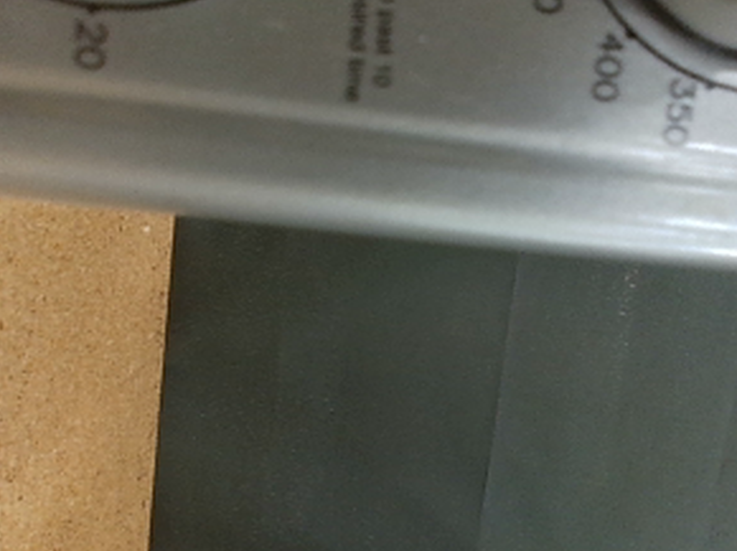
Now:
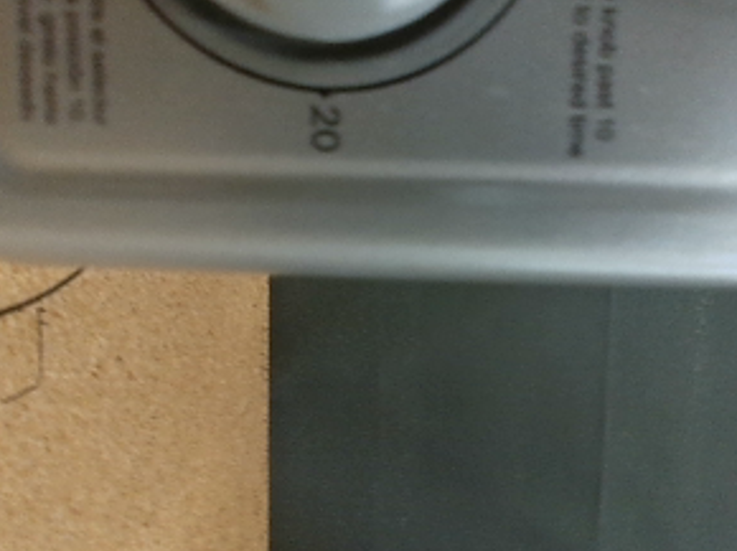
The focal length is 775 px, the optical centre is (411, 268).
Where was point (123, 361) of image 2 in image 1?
out of view
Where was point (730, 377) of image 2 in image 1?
[619, 371]
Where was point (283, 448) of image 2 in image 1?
[175, 415]
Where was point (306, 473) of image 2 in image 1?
[196, 442]
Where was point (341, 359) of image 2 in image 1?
[241, 329]
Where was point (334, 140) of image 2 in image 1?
[98, 59]
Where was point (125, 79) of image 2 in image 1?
out of view
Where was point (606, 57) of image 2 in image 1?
[387, 2]
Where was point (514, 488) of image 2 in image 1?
[405, 468]
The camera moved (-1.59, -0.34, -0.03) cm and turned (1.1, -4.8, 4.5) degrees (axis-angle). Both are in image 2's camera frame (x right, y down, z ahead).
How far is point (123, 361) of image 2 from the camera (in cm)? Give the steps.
Same point in image 1: out of view, so can't triangulate
Depth ≈ 27.9 cm
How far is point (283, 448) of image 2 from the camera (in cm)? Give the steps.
Same point in image 1: (175, 415)
Lens distortion: small
With the camera's turn undone = (175, 415) rotated by (-1.1, 4.8, -4.5) degrees = (256, 442)
Parallax in x = 256 - 283 = -27 px
Pixels from centre = 256 - 411 = -155 px
Depth = (focal length × move right - pixels from centre × move ahead) / parallax = (775 × (-1.59) - (-155) × (-0.03)) / (-27) = (-1232.25 - 4.65) / (-27) = -1236.9 / (-27) = 45.8 cm
